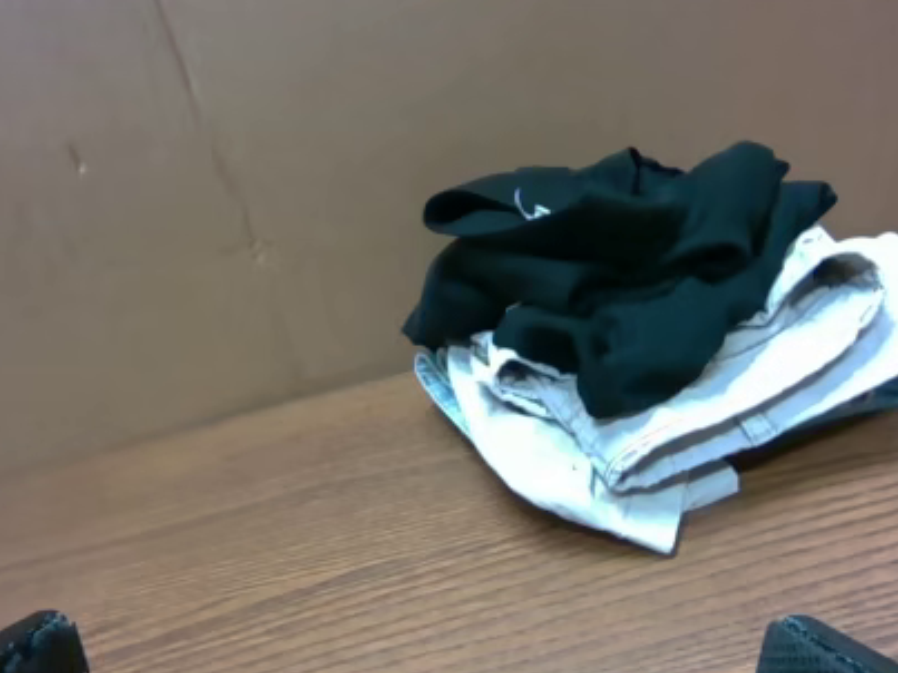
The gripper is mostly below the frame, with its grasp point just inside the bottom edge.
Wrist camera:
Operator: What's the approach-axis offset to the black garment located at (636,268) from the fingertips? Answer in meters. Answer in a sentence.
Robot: The forward distance from the fingertips along the gripper's axis to the black garment located at (636,268) is 0.311 m.
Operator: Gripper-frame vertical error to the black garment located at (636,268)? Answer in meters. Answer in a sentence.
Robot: The TCP, moving up or down in gripper coordinates to center on the black garment located at (636,268), needs to go 0.033 m down.
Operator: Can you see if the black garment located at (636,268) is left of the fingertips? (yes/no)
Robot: no
